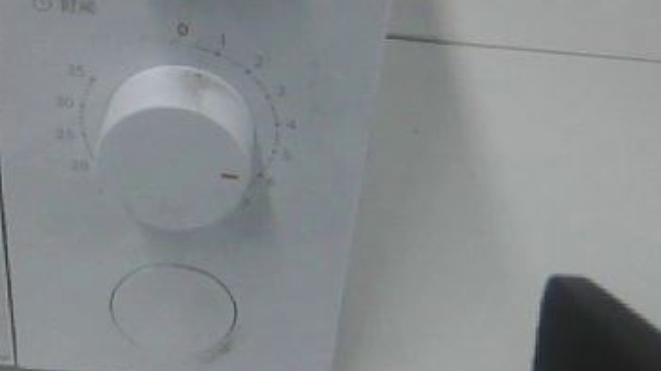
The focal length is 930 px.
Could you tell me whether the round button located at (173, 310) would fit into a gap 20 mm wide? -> No
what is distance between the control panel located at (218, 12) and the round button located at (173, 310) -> Roughly 95 mm
